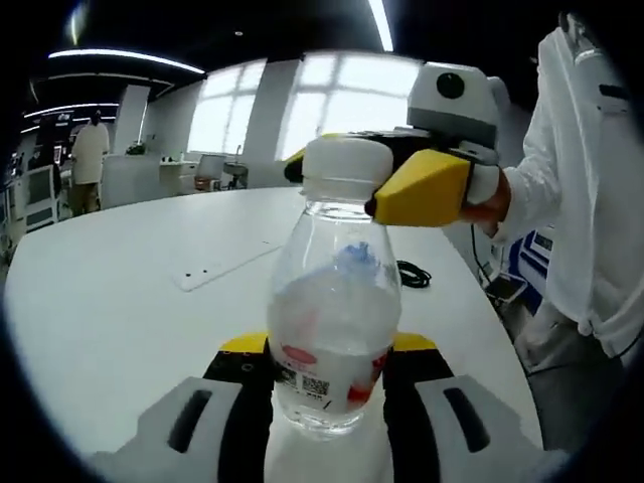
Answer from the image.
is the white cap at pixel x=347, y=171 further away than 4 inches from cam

no

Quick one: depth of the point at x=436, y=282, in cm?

49.7 centimeters

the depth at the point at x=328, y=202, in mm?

71 millimeters

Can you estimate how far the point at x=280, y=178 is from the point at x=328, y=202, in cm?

297.1 centimeters

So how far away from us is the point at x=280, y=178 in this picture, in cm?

284.1 centimeters

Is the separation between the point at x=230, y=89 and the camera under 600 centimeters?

yes

